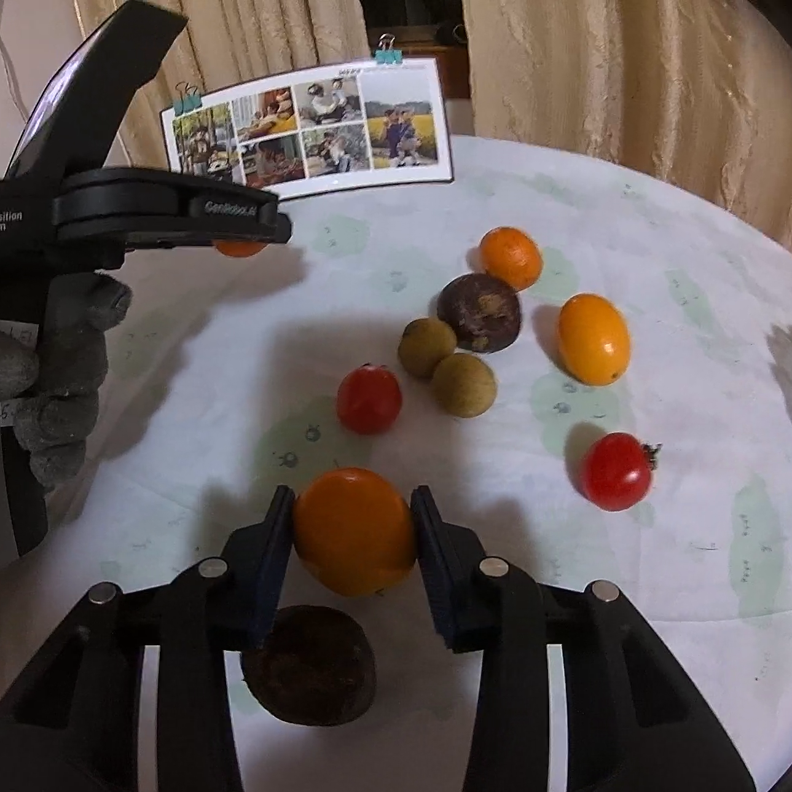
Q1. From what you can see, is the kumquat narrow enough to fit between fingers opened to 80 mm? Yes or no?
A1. Yes.

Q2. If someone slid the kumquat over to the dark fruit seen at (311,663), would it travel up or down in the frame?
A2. down

